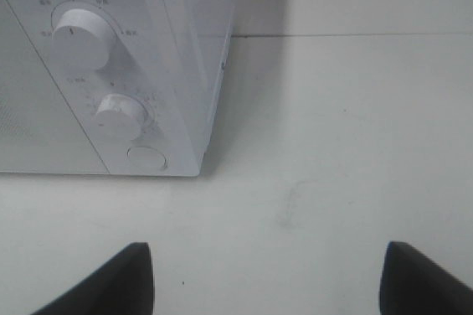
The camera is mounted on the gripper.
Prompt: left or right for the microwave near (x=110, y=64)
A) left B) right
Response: A)

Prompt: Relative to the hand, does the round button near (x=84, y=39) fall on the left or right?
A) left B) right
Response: A)

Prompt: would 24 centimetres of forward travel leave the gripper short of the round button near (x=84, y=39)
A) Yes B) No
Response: B)

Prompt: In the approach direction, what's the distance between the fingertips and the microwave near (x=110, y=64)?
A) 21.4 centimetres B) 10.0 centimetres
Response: A)

